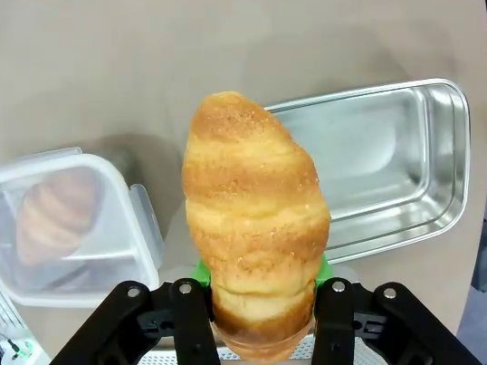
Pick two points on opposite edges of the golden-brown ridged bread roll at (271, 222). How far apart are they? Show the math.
Physical span ≈ 4.8 cm
Opposite edges: (193, 236), (329, 212)
Apparent span = √((329 - 193)² + (236 - 212)²) = 138 px
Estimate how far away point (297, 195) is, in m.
0.106
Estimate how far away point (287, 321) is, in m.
0.104
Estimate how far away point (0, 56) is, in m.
0.230
